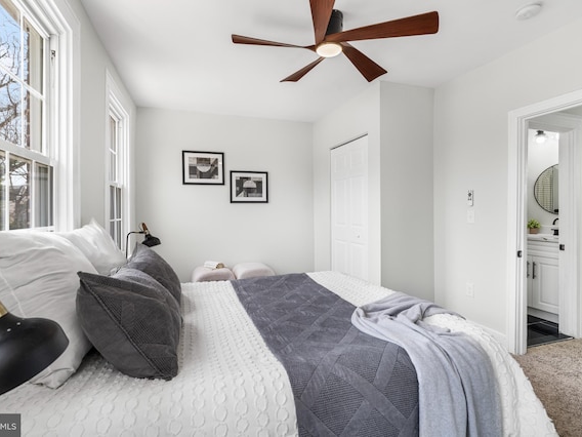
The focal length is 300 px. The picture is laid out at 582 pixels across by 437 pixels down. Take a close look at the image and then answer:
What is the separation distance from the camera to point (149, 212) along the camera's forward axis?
377 cm

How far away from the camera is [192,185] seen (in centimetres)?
396

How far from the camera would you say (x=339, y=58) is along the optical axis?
8.68 ft

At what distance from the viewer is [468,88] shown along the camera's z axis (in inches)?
118

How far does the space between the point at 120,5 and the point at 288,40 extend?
1.18 metres

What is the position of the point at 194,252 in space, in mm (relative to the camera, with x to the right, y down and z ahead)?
(-1331, 469, 3972)

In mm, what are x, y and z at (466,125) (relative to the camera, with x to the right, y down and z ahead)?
(1742, -924, 3028)

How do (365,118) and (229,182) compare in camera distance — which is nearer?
(365,118)

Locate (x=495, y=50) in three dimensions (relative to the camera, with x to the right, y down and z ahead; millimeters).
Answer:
(1731, -1425, 2597)

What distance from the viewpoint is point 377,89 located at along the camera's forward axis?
3114 mm

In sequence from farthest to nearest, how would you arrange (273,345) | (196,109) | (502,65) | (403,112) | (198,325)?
(196,109) > (403,112) > (502,65) > (198,325) > (273,345)

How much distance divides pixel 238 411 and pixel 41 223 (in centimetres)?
147

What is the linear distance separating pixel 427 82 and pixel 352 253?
80.8 inches

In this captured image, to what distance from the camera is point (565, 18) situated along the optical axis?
2186 millimetres

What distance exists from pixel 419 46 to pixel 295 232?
277 cm

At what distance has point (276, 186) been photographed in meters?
4.38

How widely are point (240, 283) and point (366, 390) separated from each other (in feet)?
4.74

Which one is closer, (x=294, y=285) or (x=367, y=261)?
(x=294, y=285)

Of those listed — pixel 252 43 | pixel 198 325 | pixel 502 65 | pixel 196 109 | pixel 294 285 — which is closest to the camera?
pixel 198 325

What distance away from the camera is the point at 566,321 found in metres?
3.09

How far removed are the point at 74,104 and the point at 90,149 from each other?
0.37 m

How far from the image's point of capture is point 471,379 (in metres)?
1.15

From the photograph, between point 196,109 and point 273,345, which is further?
point 196,109
